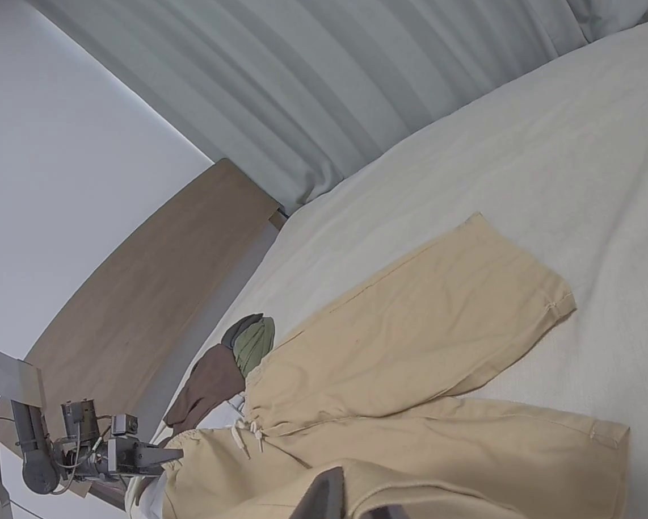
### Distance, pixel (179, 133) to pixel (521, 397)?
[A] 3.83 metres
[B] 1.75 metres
[B]

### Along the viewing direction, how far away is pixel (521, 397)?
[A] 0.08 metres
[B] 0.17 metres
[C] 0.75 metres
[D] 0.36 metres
[B]

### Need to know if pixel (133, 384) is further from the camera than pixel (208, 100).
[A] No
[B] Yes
[A]

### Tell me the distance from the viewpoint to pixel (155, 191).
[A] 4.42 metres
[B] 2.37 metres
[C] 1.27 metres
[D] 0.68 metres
[C]

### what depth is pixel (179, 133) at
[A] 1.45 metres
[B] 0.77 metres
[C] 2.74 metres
[A]

